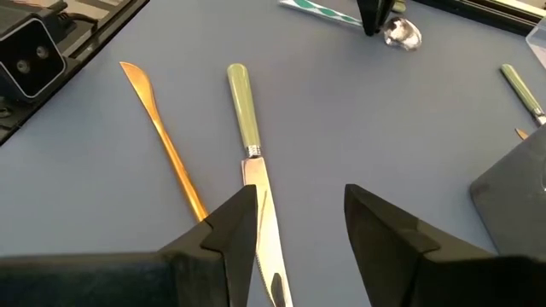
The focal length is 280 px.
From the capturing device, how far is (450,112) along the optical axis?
0.319 meters

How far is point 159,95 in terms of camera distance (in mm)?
244

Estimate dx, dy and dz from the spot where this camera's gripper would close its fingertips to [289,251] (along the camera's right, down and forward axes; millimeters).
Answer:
(1, 49, 80)

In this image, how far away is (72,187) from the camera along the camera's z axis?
0.183m

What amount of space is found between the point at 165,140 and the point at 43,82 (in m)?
0.098

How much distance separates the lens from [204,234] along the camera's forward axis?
0.066m

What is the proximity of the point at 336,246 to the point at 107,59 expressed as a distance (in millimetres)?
260

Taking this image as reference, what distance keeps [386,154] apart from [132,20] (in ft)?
0.978

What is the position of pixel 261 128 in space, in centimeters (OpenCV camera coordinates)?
(-1.0, -2.1, 24.7)

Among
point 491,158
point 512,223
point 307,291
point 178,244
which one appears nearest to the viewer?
point 178,244

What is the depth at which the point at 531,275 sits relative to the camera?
0.121 ft

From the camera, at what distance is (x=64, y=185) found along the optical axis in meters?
0.183

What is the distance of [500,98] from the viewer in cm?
36.0

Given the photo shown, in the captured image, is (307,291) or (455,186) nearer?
(307,291)

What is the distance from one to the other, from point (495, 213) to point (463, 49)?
30.9 centimetres

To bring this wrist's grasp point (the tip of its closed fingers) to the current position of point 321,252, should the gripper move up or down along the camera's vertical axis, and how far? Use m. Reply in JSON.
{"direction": "down", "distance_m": 0.052}

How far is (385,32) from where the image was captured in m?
0.390

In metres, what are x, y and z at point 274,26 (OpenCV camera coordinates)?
(0.003, -0.159, 0.346)

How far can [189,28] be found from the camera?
308 millimetres

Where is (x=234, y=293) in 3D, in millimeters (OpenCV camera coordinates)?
(-9, 35, 69)

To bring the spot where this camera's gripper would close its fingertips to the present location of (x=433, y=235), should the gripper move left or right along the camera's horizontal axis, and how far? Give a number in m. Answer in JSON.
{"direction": "right", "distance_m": 0.028}

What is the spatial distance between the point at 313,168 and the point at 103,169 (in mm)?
159

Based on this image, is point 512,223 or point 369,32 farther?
point 369,32

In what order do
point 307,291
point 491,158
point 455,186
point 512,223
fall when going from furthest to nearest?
point 491,158
point 455,186
point 512,223
point 307,291

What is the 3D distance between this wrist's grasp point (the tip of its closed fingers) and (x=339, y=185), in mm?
128

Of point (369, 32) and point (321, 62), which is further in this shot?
point (369, 32)

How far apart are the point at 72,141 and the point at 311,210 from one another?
0.608 ft
